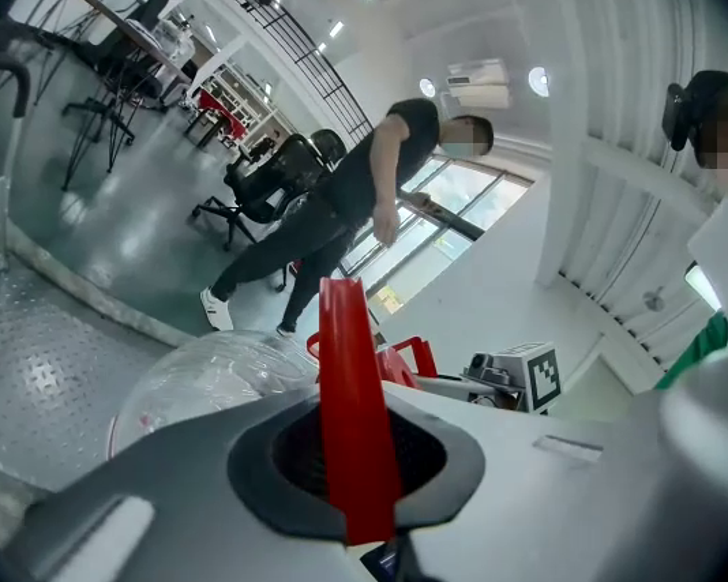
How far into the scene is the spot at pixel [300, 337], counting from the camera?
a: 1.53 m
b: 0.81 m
a

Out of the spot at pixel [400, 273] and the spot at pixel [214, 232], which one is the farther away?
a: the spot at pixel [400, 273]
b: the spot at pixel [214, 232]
a

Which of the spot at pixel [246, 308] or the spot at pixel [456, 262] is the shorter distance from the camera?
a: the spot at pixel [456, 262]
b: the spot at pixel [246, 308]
b

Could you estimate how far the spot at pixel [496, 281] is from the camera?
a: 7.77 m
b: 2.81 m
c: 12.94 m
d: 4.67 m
b

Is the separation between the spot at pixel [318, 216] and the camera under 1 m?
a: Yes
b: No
a

